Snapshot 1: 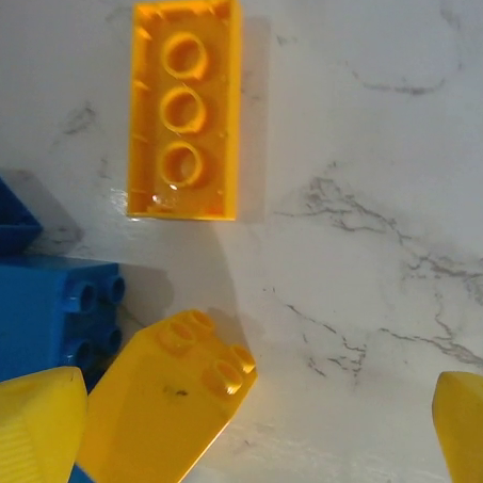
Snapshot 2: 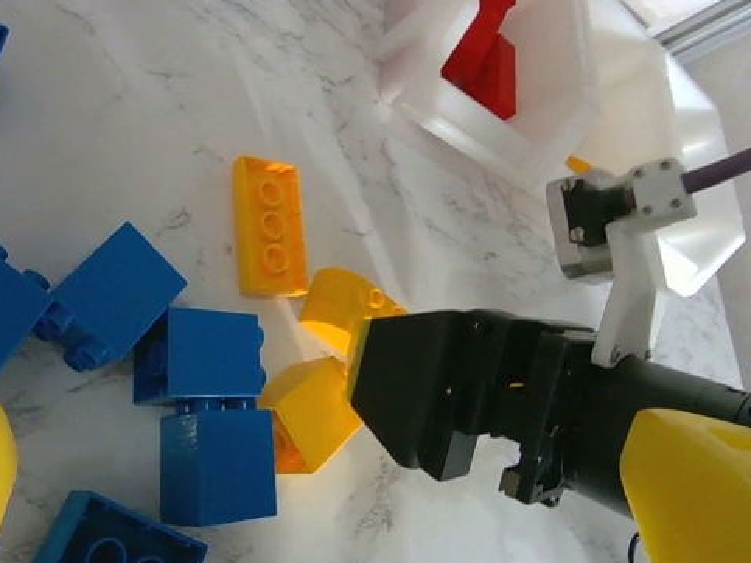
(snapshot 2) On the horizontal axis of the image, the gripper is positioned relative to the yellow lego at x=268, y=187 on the right.
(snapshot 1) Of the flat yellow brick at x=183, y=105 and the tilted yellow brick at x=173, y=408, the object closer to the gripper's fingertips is the tilted yellow brick.
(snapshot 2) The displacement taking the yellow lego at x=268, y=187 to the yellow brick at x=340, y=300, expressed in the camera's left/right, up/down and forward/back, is 0.034 m right, 0.053 m down and 0.003 m back.
